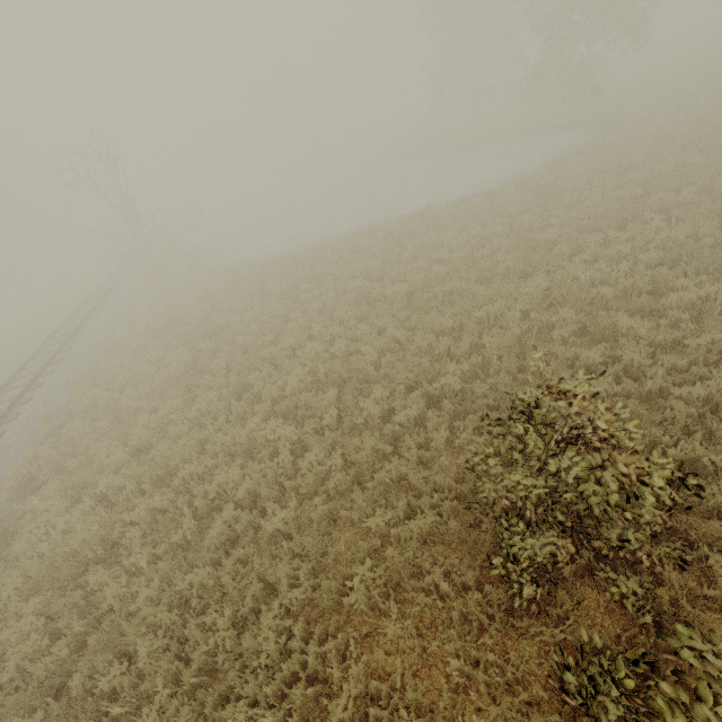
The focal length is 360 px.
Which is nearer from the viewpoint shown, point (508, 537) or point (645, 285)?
point (508, 537)

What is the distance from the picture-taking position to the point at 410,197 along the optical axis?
2227cm

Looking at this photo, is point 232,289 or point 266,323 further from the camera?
point 232,289

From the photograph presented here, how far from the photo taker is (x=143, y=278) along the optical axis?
78.3ft

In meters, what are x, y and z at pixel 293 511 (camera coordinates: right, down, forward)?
(-1.13, 2.53, 6.06)

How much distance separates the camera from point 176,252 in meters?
29.0

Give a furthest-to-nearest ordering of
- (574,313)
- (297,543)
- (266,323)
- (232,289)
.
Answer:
(232,289), (266,323), (574,313), (297,543)

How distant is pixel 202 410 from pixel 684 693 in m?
9.49

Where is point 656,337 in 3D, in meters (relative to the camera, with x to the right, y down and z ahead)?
(5.51, -0.43, 6.75)

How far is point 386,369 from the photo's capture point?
8719mm

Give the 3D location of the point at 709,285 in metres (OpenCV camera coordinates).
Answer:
(6.79, -1.46, 7.05)

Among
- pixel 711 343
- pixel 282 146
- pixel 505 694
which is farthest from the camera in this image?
pixel 282 146

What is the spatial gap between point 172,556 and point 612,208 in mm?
14103

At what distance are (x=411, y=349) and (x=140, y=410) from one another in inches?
315

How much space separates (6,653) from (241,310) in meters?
11.0

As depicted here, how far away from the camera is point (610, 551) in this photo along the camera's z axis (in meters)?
4.34

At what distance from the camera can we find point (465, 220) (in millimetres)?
14852

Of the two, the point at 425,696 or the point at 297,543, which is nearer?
the point at 425,696

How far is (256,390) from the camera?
9625 mm

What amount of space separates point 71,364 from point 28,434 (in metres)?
4.71

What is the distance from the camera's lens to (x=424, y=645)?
14.5 feet

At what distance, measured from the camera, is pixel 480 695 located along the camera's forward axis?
394 centimetres
